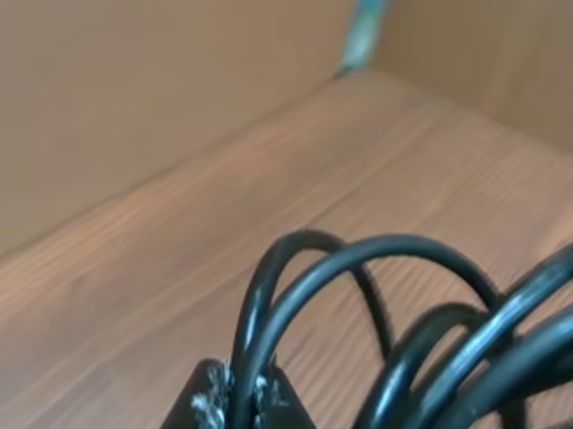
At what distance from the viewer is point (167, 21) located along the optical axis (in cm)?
54.3

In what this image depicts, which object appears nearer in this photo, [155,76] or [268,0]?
[155,76]

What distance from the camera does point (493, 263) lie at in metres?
0.616

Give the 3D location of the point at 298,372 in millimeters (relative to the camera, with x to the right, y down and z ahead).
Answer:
(9, 131, 480)

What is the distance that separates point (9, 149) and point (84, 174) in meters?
0.093

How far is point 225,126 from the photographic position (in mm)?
714

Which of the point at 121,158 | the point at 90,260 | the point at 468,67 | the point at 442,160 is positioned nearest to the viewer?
the point at 90,260

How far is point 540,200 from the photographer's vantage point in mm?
716

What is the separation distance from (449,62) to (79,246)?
0.598m

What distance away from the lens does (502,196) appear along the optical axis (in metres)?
0.711

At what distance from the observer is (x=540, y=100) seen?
800 mm

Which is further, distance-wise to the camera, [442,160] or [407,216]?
[442,160]

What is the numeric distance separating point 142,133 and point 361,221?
0.257 m

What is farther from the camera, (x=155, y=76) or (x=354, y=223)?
(x=354, y=223)

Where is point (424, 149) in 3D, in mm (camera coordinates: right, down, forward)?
(183, -87, 767)

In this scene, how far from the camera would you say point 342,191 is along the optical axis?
2.215ft

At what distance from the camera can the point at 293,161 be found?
27.74 inches

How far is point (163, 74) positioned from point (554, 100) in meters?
0.534

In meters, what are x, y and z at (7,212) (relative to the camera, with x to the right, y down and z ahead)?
(-0.254, -0.001, 0.503)

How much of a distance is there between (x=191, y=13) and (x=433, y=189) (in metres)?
0.351

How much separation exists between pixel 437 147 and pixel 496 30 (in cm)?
18.7

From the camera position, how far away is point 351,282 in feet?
1.851

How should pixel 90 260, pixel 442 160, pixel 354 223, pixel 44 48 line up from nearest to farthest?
pixel 44 48 < pixel 90 260 < pixel 354 223 < pixel 442 160
